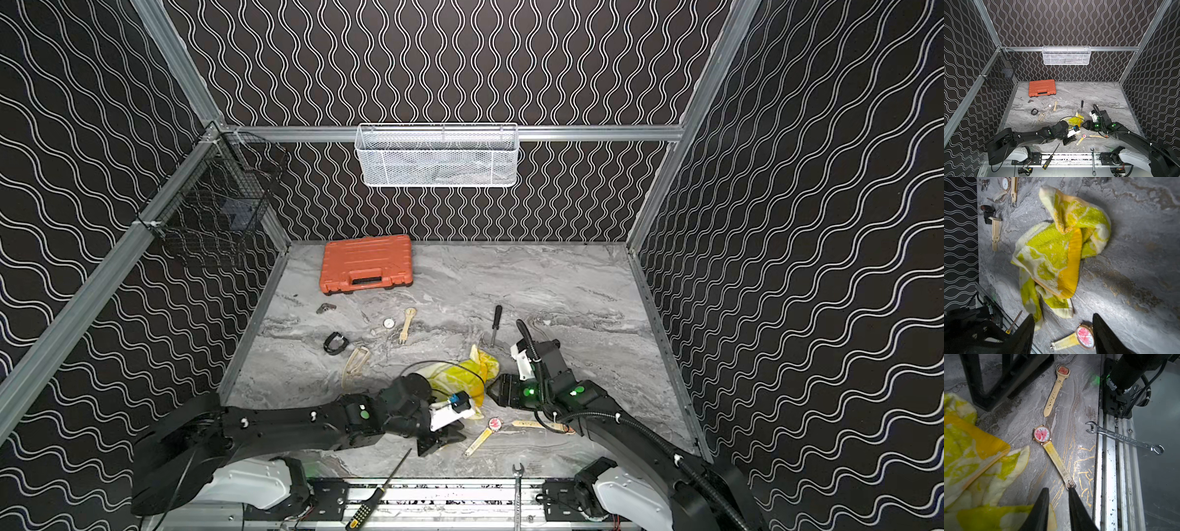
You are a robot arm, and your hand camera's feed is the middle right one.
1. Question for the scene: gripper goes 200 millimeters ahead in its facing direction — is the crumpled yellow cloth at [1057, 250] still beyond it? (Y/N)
N
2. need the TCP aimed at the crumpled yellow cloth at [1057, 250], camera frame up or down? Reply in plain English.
The gripper should go up.
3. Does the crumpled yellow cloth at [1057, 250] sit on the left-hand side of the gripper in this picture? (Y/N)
Y
